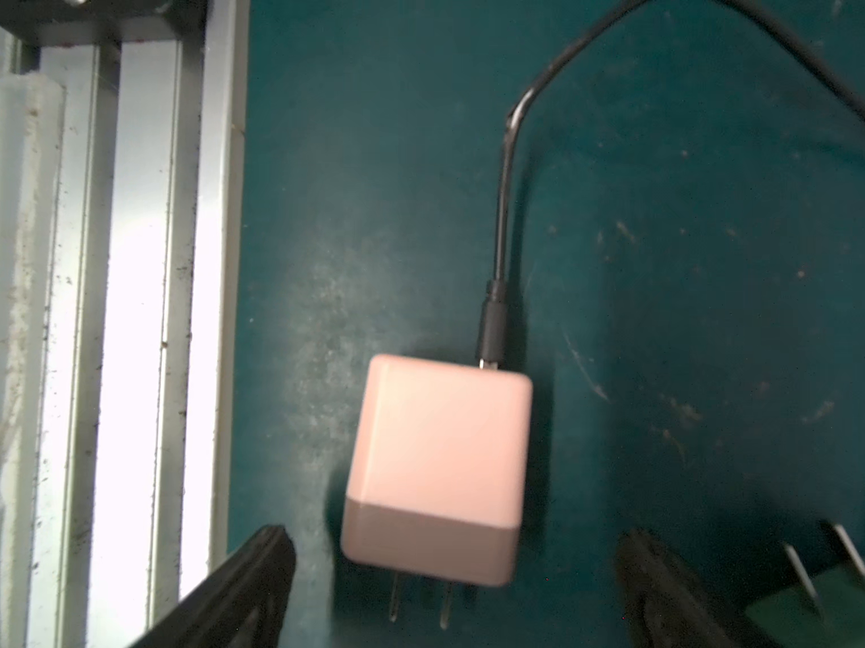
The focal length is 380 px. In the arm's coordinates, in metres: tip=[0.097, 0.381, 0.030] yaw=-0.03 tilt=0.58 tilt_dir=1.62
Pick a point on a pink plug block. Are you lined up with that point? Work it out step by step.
Pink plug block: pixel (438, 465)
Going straight down, the gripper lands at: (464, 555)
Error right in the picture ≈ -0.007 m
Error up in the picture ≈ 0.022 m
Picture right, in the arm's axes = (cos(yaw), sin(yaw)) = (cos(-0.03), sin(-0.03)) = (1.000, -0.030)
Picture up, in the arm's axes = (-sin(yaw), cos(yaw)) = (0.030, 1.000)
Move = error right × picture right + error up × picture up = -0.007 × (1.000, -0.030) + 0.022 × (0.030, 1.000) = (-0.006, 0.022) m
New position = tip + move = (0.097, 0.381) + (-0.006, 0.022) = (0.091, 0.403) m
Distance to move = √((-0.006)² + 0.022²) = 0.023 m
Lined up (within 0.02 m)? 0.023 ≥ 0.02, so no
